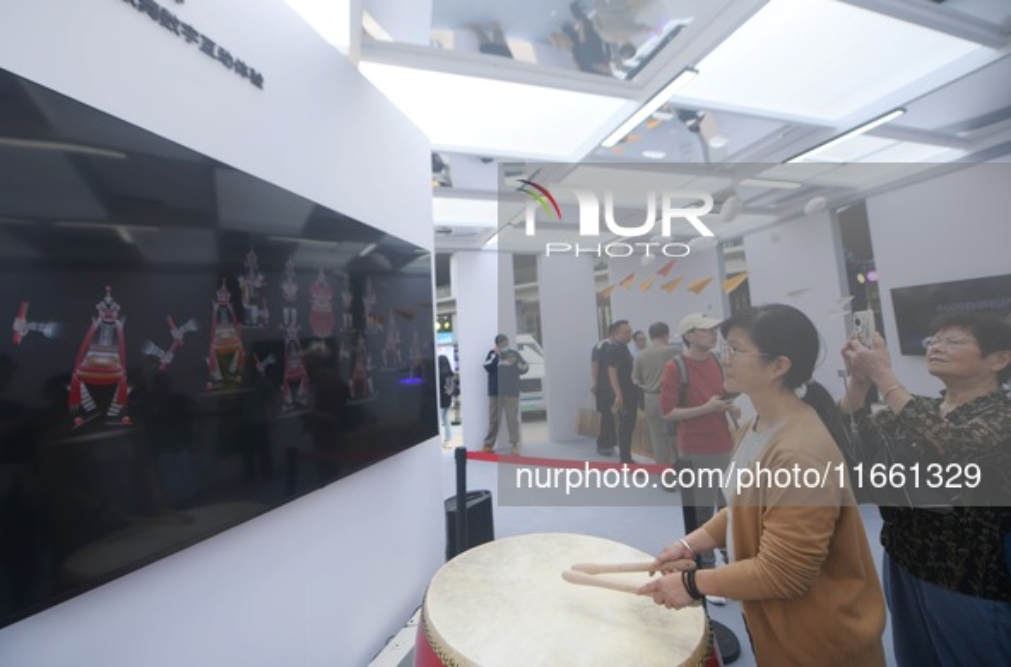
Q1. Grasp planning: width of the person standing in background at pixel (698,411)?
A1. Best guess: 0.43 meters.

Q2. Tell me the distance from the viewpoint to the person standing in background at pixel (698,411).
A2. Close to 2.91 meters.

